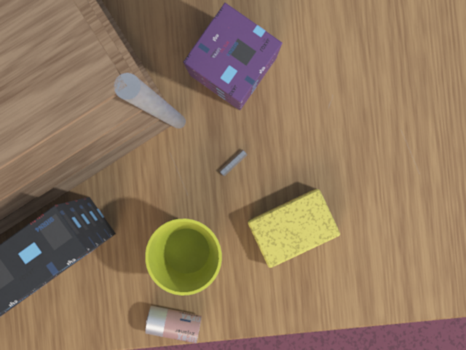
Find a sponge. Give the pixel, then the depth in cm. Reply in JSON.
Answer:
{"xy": [293, 227], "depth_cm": 133.2}

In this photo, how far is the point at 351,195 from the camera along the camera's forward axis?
1367 millimetres

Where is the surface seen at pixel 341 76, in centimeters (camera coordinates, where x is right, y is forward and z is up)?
(12.9, 136.5, 11.7)

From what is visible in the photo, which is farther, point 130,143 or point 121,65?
point 130,143

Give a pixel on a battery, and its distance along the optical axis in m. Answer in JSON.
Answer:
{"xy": [173, 324], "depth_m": 1.336}

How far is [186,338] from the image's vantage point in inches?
52.80

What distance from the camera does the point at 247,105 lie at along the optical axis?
136.6cm

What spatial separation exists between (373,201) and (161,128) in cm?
26.6

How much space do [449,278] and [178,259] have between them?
12.70 inches

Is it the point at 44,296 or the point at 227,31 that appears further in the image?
the point at 44,296

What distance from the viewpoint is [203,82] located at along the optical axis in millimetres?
1309

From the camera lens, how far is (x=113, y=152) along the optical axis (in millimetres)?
1354

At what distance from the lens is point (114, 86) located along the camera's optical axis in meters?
0.721

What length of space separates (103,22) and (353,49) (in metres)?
0.351

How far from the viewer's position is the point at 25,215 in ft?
4.445

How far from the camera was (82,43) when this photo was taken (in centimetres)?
72.0

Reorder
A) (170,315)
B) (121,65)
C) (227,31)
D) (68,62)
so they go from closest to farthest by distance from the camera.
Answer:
(68,62) → (121,65) → (227,31) → (170,315)

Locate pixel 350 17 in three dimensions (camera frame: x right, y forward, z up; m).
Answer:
(0.139, 1.364, 0.186)

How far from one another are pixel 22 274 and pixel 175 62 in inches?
14.65
